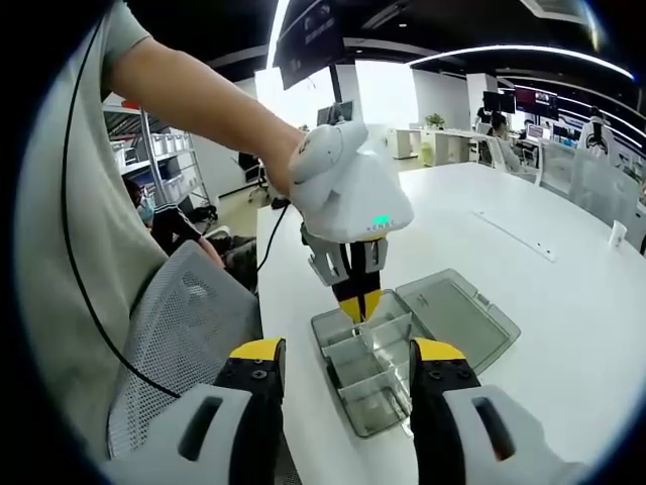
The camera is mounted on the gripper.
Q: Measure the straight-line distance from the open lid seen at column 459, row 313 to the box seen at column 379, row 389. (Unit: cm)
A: About 14.9cm
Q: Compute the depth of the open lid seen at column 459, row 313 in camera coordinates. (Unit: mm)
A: About 252mm
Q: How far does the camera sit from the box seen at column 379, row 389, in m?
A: About 0.204m
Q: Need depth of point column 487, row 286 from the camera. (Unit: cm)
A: About 29.8cm
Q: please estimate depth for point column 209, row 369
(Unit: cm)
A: About 19.8cm
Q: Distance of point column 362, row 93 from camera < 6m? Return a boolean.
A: True
